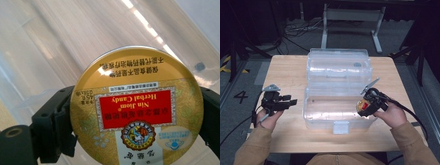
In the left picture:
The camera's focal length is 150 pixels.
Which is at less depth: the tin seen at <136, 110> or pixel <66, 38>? The closer one is the tin seen at <136, 110>.
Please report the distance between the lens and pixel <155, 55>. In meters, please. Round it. That's 0.07 m.
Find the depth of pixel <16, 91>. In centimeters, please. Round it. 21 cm or so.
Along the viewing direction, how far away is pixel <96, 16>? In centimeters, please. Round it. That's 20 cm.
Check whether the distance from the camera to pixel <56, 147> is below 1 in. No
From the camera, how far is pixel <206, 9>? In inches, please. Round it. Estimated at 7 in.
